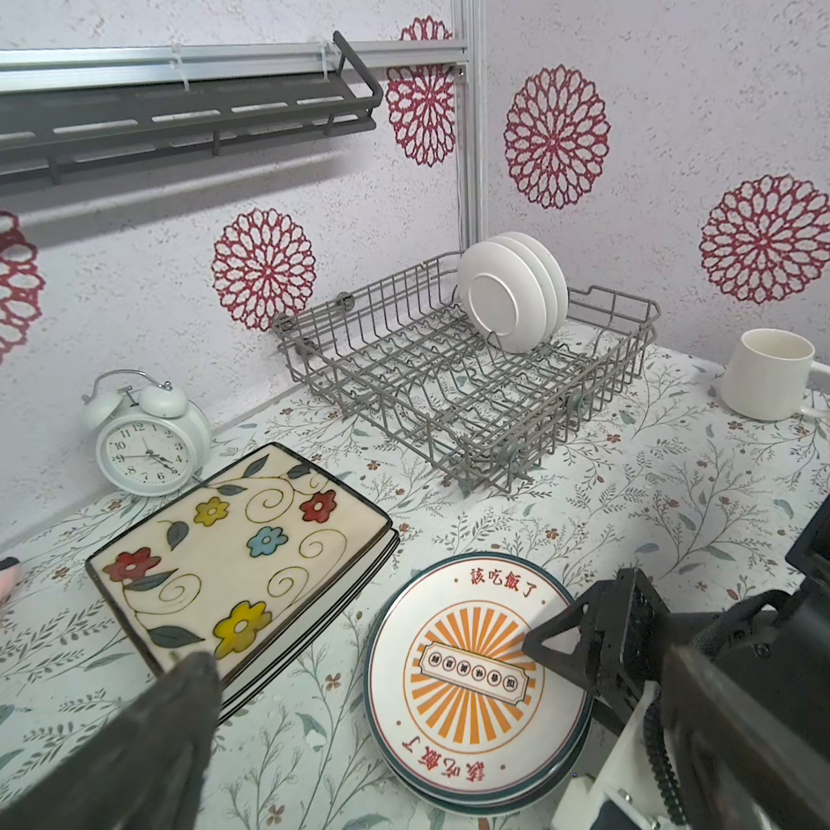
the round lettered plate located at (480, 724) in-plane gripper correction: right: 27 mm / down: 262 mm
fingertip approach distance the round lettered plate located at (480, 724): 149 mm
